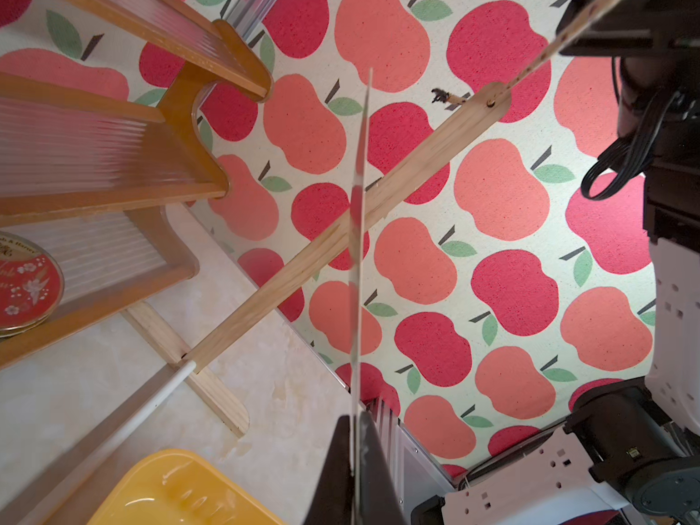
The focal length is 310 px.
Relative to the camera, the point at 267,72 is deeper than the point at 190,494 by 3.1 in.
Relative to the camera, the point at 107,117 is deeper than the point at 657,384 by 2.0 in.
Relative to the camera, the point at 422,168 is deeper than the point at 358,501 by 7.7 in.
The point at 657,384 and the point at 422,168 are 11.7 in apart.
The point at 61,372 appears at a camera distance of 12.1 in.
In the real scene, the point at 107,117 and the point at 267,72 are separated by 7.4 in, point to point.
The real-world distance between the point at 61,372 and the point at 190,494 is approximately 6.8 in.
